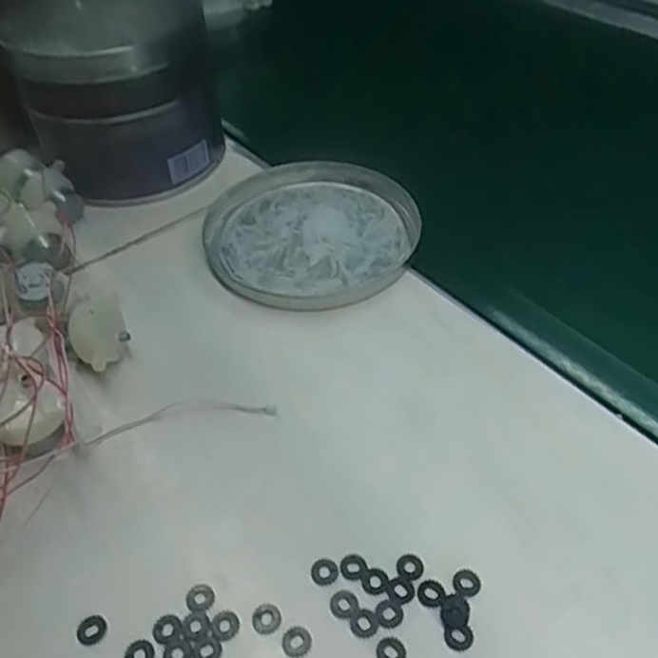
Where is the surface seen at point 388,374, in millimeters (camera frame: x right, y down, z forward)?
(30, 23, 331)

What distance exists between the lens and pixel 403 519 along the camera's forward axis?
0.275 meters

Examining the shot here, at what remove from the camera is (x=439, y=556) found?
26.4 cm

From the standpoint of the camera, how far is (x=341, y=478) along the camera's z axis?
288 millimetres

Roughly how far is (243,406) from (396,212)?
0.592 feet

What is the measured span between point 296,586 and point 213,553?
37 mm

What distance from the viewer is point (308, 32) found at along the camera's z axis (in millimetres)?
663

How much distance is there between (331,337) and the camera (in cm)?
35.0

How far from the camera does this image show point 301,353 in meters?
0.342

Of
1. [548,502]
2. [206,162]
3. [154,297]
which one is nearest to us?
[548,502]

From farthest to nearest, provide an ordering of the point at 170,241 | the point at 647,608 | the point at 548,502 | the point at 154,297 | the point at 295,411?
the point at 170,241 → the point at 154,297 → the point at 295,411 → the point at 548,502 → the point at 647,608

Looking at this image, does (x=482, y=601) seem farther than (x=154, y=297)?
No

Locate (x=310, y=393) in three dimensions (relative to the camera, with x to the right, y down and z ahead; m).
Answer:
(-0.009, 0.031, 0.322)

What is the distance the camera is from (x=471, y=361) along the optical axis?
1.110 ft

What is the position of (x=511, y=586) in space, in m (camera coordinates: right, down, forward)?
(0.071, 0.100, 0.256)

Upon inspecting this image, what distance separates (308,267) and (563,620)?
22.7 cm

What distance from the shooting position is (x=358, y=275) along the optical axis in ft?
1.269

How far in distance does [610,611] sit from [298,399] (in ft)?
0.520

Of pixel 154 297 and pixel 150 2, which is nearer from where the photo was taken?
pixel 154 297

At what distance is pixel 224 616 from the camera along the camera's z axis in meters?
0.249

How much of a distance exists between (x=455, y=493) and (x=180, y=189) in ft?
0.912

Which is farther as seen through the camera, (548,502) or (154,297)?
(154,297)

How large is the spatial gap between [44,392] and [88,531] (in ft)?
0.207
